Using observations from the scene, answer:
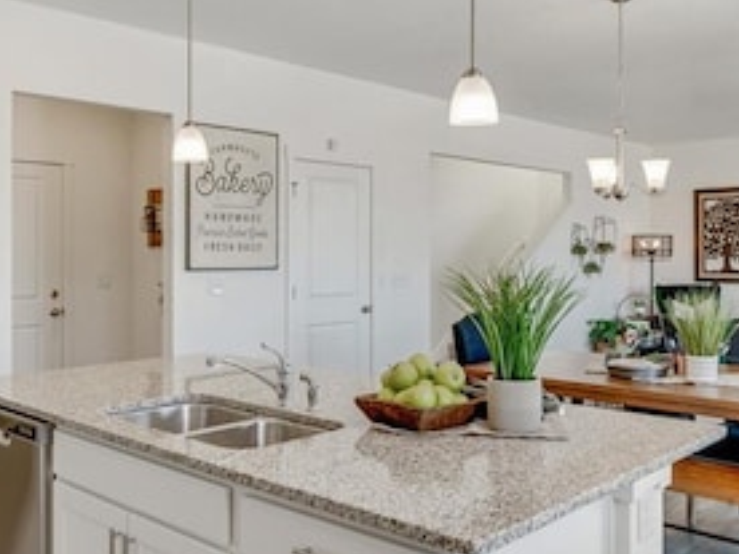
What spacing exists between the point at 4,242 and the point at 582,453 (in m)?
3.22

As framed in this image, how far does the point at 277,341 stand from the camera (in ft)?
17.4

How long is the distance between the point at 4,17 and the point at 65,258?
2291mm

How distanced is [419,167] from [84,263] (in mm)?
2623

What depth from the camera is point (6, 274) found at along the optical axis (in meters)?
4.04

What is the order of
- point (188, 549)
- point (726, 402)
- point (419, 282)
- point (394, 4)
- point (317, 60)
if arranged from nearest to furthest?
point (188, 549), point (726, 402), point (394, 4), point (317, 60), point (419, 282)

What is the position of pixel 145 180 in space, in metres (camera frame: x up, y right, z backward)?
(0.74, -1.69, -6.13)

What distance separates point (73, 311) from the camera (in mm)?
5977

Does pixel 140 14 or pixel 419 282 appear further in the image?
pixel 419 282

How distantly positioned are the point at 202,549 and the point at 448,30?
338cm

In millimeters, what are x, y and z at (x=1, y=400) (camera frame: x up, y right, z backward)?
(-385, -1161, -2578)

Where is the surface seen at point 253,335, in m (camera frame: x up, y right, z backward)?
(-0.37, -0.74, -5.14)

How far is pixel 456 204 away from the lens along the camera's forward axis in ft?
27.8

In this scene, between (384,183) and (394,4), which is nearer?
(394,4)

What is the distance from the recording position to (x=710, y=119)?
25.0 ft

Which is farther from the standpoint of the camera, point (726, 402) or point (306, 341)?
point (306, 341)

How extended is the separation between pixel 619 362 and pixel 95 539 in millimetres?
2468

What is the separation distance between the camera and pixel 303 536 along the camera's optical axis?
1.62m

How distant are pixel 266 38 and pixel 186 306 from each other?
163 centimetres

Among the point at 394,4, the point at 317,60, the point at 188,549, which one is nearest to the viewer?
the point at 188,549

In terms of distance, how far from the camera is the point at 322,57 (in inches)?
201

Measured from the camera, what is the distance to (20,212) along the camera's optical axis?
18.5 feet

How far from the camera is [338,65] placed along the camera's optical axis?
5.31 m
